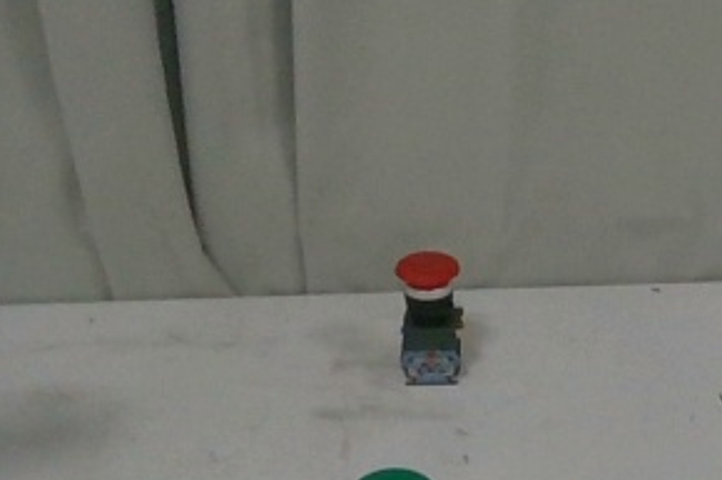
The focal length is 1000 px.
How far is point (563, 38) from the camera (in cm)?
59.3
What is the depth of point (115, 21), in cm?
57.2
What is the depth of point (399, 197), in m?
0.65
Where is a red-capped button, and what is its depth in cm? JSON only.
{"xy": [424, 272], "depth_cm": 57.5}
